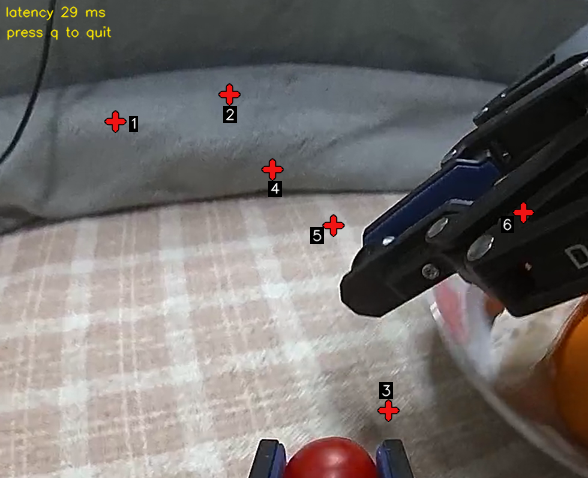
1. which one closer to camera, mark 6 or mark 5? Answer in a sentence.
Depth-wise, of mark 6 and mark 5, the nearer is mark 6.
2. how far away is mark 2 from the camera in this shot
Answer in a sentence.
Along the camera's viewing axis, mark 2 is 10.6 in out.
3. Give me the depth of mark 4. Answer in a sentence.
Looking through the camera, mark 4 is about 11.1 in away.
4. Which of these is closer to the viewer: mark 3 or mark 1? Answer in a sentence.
Between mark 1 and mark 3, the nearer to the camera turns out to be mark 3.
